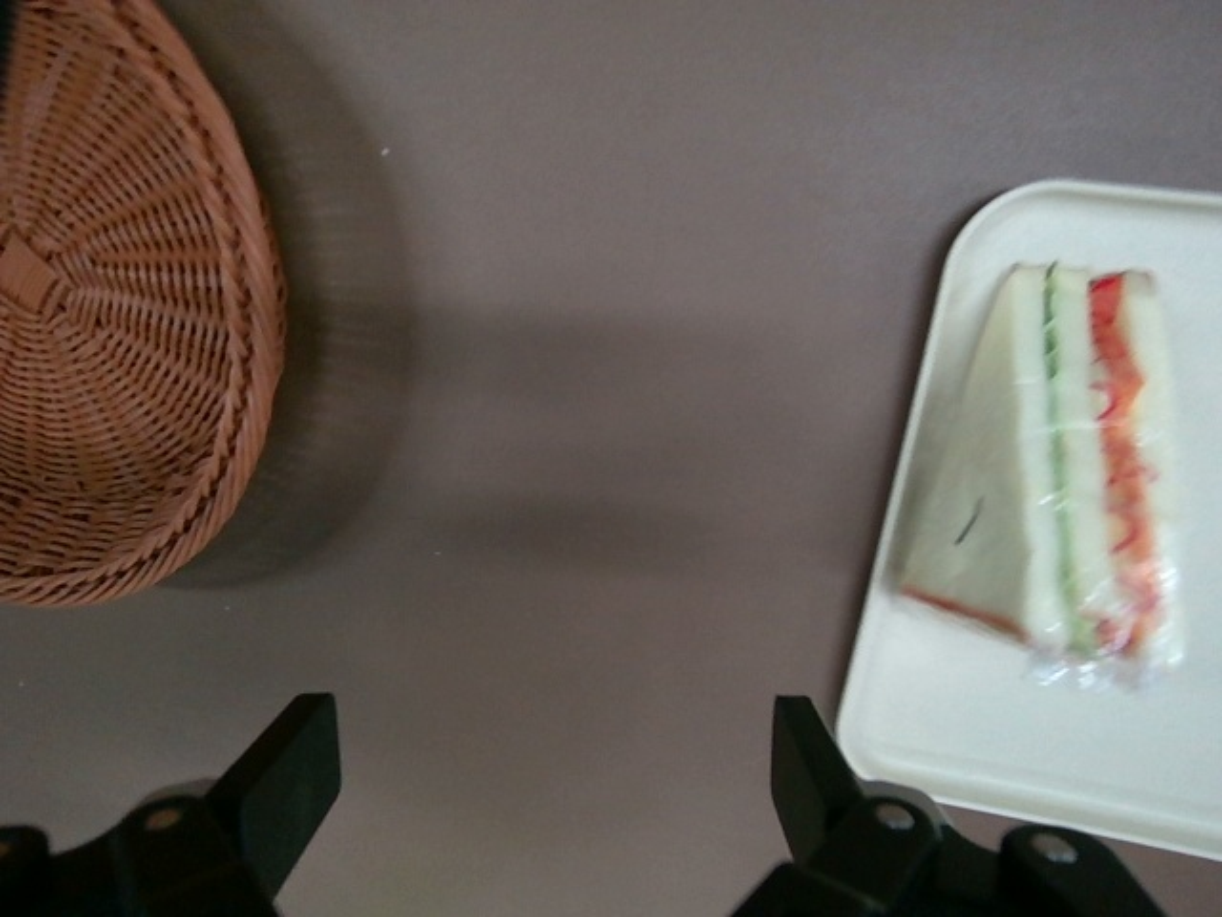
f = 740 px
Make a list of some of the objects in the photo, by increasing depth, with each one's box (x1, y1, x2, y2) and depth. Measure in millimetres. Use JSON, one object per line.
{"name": "wrapped sandwich", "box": [901, 266, 1184, 671], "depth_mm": 221}
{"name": "brown wicker basket", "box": [0, 0, 284, 606], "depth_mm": 328}
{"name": "white tray", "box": [838, 180, 1222, 860], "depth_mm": 333}

